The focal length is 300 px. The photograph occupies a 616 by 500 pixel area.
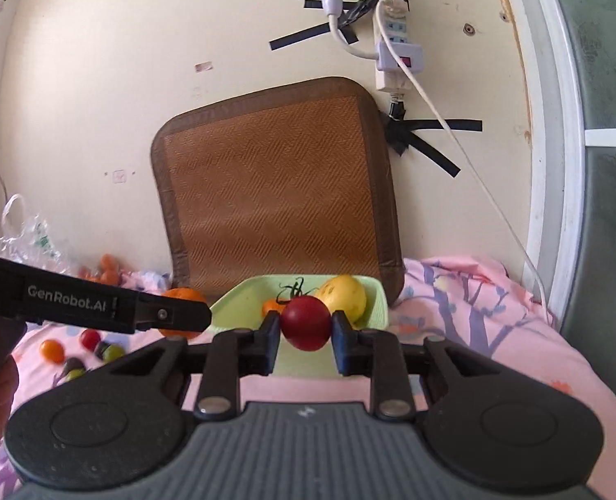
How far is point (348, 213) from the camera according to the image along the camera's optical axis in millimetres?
442

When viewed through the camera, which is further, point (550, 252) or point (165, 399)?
point (550, 252)

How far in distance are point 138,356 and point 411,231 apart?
1.471 ft

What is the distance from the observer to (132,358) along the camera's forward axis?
7.3cm

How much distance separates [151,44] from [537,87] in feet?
2.258

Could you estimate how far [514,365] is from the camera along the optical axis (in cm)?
23.3

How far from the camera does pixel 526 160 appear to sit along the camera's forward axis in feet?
1.340

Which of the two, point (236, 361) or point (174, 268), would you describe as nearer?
point (236, 361)

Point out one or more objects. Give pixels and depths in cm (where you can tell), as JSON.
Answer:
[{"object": "plastic bag", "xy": [28, 245]}, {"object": "red tomato", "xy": [305, 324], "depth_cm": 13.1}]

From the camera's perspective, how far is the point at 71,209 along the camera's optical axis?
0.532m

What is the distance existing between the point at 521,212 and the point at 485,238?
0.086 meters

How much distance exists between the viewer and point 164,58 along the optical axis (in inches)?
16.92

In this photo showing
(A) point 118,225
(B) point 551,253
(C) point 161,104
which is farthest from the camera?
(A) point 118,225

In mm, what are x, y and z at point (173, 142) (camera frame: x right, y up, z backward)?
(-225, 180, -456)

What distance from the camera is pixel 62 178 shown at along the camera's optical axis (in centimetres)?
51.6

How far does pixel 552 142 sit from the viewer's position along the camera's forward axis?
0.349 metres

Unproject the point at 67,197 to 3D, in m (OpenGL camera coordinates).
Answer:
(-0.542, 0.115, -0.526)
